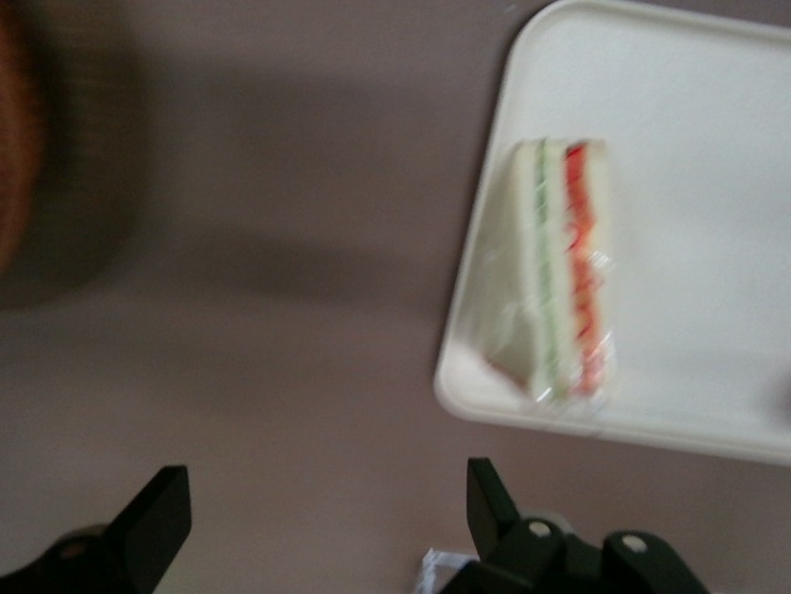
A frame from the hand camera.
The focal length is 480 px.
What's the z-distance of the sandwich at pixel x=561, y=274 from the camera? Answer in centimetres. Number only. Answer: 24.5
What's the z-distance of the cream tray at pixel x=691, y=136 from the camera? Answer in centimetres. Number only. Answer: 27.4
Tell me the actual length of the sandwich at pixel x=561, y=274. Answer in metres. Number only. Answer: 0.148
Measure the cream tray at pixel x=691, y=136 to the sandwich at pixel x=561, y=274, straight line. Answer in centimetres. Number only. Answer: 12.1
